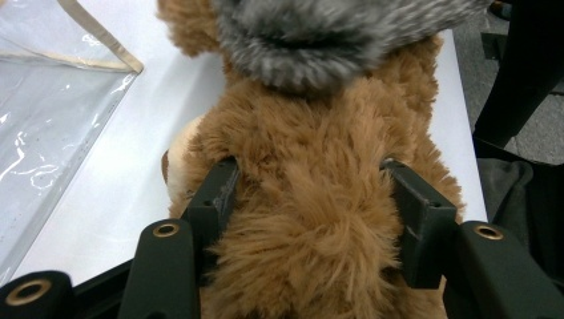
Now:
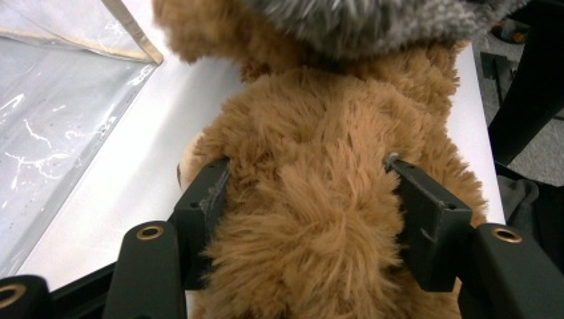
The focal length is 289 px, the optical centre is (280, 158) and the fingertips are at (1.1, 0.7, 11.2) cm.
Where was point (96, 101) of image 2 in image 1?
[80, 113]
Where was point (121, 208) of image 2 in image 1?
[105, 215]
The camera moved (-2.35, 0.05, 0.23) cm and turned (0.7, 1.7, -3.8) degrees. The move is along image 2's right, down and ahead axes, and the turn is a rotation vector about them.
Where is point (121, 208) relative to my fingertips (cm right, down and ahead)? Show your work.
Match in image 1: (105, 215)
Lens distortion: small
Corrected for the turn = (105, 215) rotated by (-0.7, -1.7, 3.8) degrees = (89, 208)
Shift in x = 89 - 121 = -32 px
Pixels from centre = 89 - 280 = -191 px
Depth = (focal length * move right - pixels from centre * move ahead) / shift = (289 * (-2.35) - (-191) * 0.23) / (-32) = (-679.15 - (-43.93)) / (-32) = -635.22 / (-32) = 19.9 cm
Right of the camera = (x - centre x) * depth / focal length = (121 - 280) * 19.9 / 289 = -10.9 cm
Down from the camera = (y - centre y) * depth / focal length = (208 - 158) * 19.9 / 289 = 3.4 cm
Offset = (right, down, depth) - fingertips = (-10.9, 3.4, 19.9) - (1.1, 0.7, 11.2) = (-12.0, 2.7, 8.7) cm
If I closed now, would that point be between the fingertips? no
